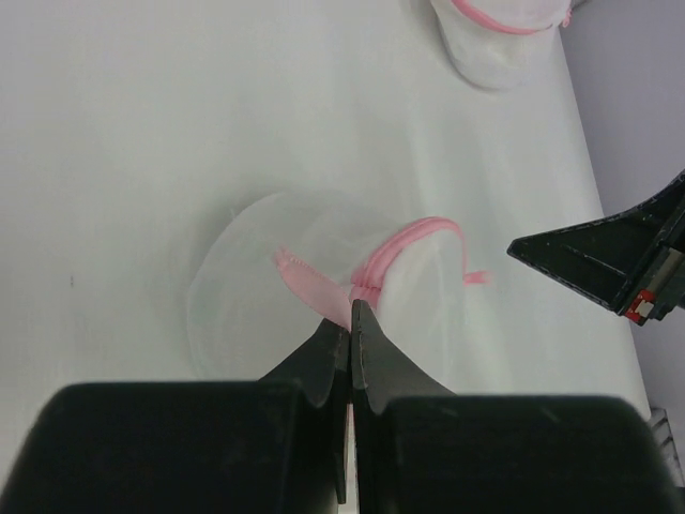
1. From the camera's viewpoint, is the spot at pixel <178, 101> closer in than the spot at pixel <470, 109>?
yes
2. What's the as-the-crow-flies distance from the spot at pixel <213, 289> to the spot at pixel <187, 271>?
approximately 2.0 cm
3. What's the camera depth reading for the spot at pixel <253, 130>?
approximately 32.4 cm
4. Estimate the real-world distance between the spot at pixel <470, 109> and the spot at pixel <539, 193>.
approximately 15.9 cm
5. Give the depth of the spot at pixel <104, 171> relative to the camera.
approximately 25.6 cm
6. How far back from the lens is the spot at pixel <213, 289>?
approximately 28.1 cm
